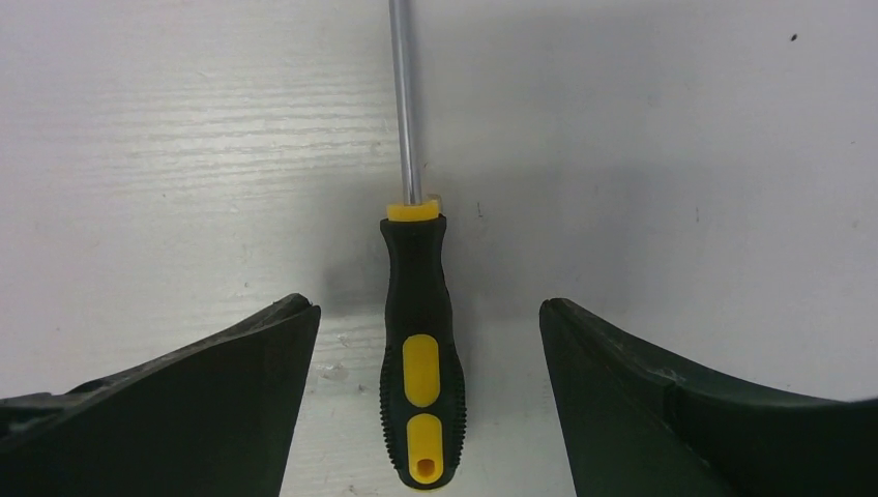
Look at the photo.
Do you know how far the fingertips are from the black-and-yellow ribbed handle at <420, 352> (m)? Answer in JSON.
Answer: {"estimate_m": 0.016}
